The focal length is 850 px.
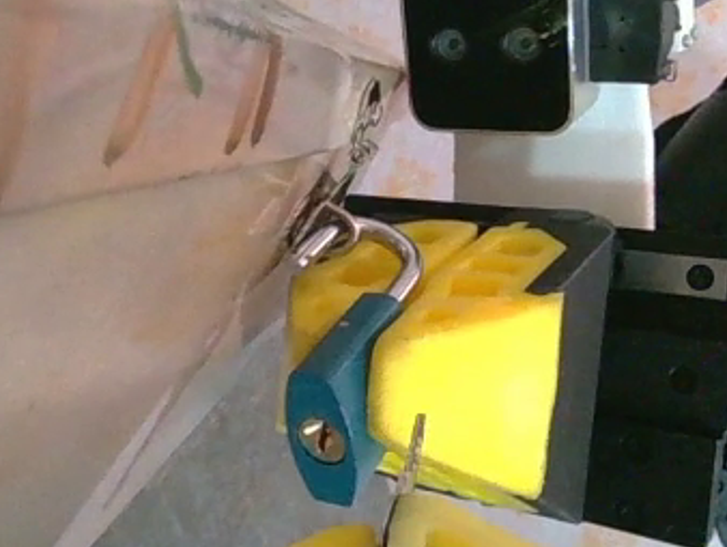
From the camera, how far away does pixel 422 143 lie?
80.7 cm

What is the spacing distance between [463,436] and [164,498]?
0.281 m

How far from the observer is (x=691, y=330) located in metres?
0.193

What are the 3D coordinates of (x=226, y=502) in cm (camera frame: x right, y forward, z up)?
(-7.1, 44.5, -11.9)

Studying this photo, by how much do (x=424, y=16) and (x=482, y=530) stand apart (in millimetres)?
152

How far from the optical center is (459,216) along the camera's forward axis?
20.0cm

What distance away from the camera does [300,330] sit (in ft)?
0.504

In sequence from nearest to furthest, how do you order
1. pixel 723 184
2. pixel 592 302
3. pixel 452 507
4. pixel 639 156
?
pixel 452 507 → pixel 592 302 → pixel 639 156 → pixel 723 184

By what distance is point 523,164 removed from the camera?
0.224 meters

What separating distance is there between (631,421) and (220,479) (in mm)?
296

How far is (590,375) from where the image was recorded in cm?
16.8

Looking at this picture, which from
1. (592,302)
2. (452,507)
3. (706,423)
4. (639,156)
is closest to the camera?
(452,507)

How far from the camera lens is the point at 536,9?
19.3cm

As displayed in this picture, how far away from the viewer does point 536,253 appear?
0.549 ft

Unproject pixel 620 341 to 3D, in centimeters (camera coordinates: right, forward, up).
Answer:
(6.0, 19.7, -1.6)

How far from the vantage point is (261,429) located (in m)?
0.517

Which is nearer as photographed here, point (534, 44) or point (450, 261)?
point (450, 261)

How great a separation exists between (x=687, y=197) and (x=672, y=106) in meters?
0.530

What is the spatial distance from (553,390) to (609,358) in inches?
2.40

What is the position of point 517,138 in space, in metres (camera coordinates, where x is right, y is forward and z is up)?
(0.041, 0.224, 0.036)

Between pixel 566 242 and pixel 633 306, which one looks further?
pixel 633 306

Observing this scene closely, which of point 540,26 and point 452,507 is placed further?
point 540,26
